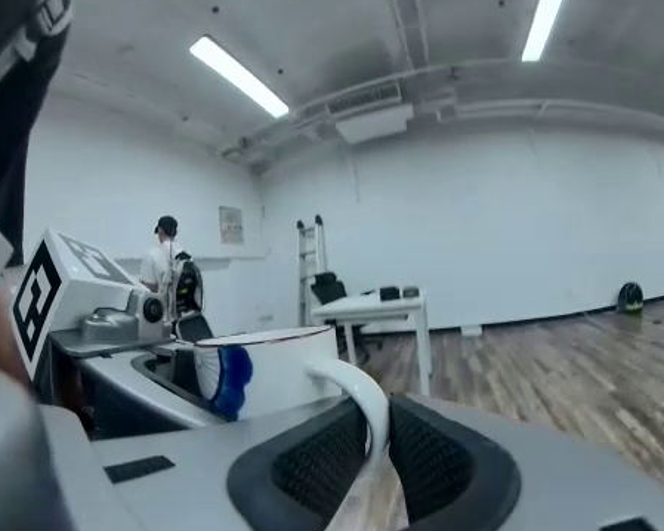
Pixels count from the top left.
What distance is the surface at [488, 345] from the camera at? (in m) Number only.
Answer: 1.93
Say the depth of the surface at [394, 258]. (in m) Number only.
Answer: 3.06
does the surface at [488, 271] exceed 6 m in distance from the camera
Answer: No
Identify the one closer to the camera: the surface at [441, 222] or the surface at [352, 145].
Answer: surface at [441, 222]
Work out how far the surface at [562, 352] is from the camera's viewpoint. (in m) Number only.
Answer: 1.27
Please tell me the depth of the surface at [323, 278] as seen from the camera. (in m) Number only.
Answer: 3.00
